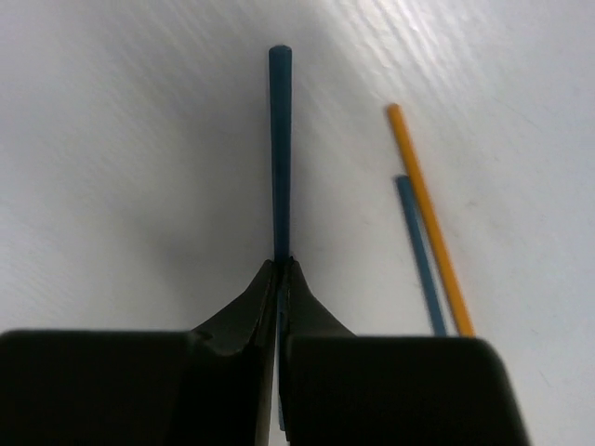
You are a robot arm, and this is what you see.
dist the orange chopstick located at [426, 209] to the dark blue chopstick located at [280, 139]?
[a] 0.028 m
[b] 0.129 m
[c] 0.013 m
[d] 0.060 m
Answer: d
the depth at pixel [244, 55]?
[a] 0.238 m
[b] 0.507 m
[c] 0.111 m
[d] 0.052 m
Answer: c
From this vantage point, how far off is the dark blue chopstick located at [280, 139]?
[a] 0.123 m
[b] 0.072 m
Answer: a
